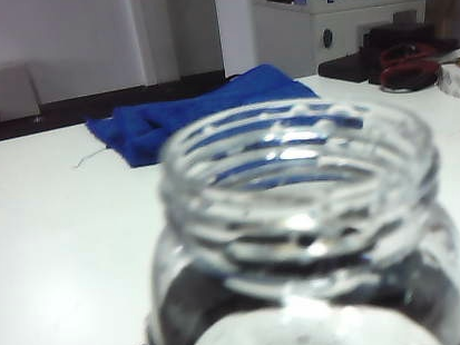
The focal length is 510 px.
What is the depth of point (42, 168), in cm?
44.1
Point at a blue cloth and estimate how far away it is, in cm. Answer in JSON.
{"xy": [137, 130], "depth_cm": 45.2}
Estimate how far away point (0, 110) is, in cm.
286.4
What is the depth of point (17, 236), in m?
0.341
